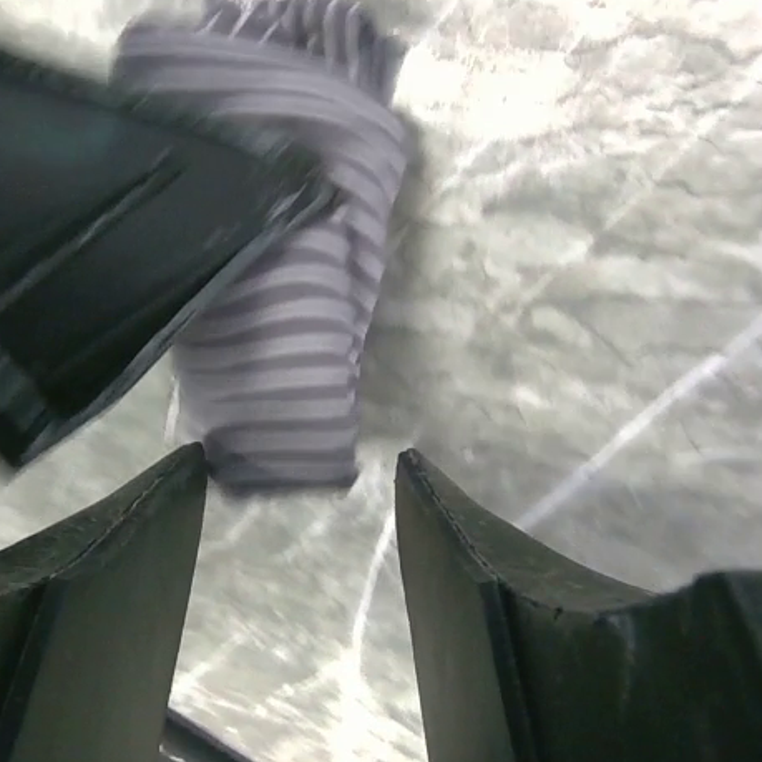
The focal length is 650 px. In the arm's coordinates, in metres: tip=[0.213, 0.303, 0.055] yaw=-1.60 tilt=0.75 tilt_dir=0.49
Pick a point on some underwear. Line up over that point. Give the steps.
Underwear: pixel (291, 302)
Going straight down, the gripper lands at: (296, 464)
Error right in the image ~ -0.001 m
Error up in the image ~ 0.037 m
Image right, in the arm's axes = (cos(yaw), sin(yaw)) = (cos(-1.60), sin(-1.60)) = (-0.029, -1.000)
Image up, in the arm's axes = (-sin(yaw), cos(yaw)) = (1.000, -0.029)
Move = error right * image right + error up * image up = -0.001 * (-0.029, -1.000) + 0.037 * (1.000, -0.029) = (0.037, 0.000) m
Target = tip + move = (0.213, 0.303) + (0.037, 0.000) = (0.250, 0.303) m
Distance to move = sqrt(0.037**2 + 0.000**2) = 0.037 m
Lined up already (within 0.02 m)? 0.037 >= 0.02, so no
